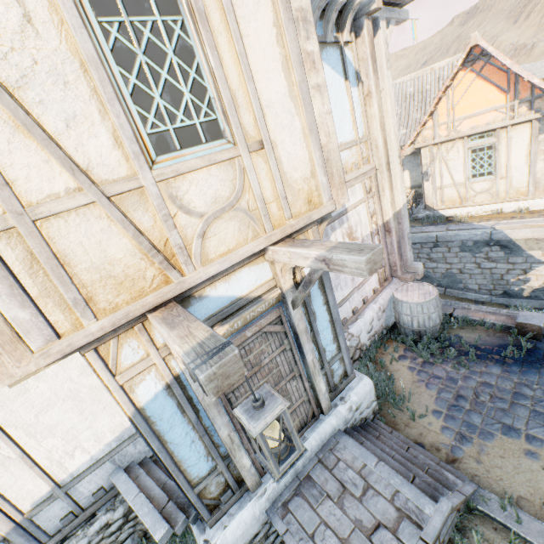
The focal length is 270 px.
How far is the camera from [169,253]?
8.20 feet

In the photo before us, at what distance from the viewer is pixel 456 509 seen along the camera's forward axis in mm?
3256

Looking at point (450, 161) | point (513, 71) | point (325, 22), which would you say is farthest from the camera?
point (450, 161)

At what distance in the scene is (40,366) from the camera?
2061 mm

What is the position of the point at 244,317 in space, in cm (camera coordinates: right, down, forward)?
(-32, 53, 319)

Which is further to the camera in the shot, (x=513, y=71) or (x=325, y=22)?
(x=513, y=71)

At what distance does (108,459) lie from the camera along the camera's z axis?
4.08 meters

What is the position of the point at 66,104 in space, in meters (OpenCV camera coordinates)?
(-1.46, -1.19, 1.94)

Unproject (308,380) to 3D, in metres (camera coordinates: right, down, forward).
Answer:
(0.56, 1.66, 4.16)

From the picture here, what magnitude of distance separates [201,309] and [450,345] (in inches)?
229

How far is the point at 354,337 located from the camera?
6090mm

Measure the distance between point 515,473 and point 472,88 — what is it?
12.0 m

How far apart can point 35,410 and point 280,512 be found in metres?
3.44

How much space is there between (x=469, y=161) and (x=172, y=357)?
13.5 m

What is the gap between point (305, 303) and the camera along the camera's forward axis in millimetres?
3859

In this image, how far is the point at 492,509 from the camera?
11.5ft

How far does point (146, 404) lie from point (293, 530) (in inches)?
97.8

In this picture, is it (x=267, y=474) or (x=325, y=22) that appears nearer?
(x=267, y=474)

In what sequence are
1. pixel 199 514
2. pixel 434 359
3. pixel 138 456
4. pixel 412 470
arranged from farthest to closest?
pixel 434 359
pixel 138 456
pixel 412 470
pixel 199 514

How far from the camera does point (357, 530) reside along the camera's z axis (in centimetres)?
318

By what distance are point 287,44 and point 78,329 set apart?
3.40 metres

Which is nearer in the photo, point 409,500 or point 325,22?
point 409,500

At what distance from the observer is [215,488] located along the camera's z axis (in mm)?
3432
